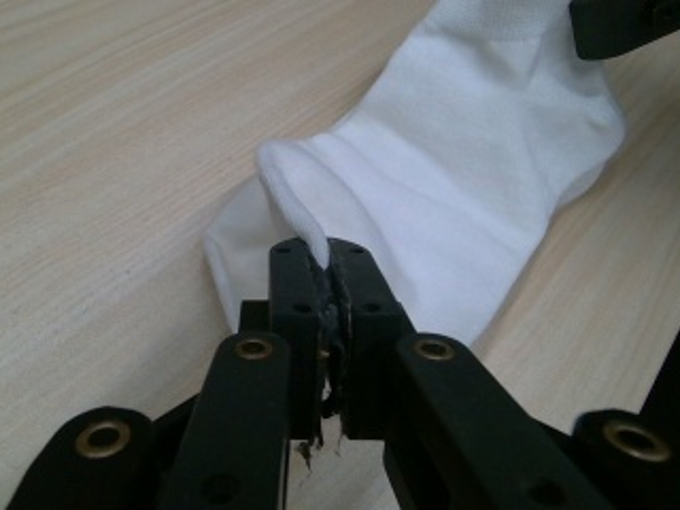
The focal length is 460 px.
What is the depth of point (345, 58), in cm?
20.4
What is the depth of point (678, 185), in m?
0.198
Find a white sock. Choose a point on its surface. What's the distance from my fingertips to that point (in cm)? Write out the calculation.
Where the fingertips would meet: pixel (315, 285), depth ≈ 11.4 cm
White sock: pixel (477, 139), depth ≈ 17.4 cm
Forward = object depth - fingertip depth = 17.4 - 11.4 = 6.0 cm
Right of the fingertips ≈ 6.6 cm
Down from the fingertips ≈ -5.1 cm
Distance = √(forward² + right² + down²) = √(6.0² + 6.6² + (-5.1)²) = 10.3 cm
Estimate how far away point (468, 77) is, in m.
0.176
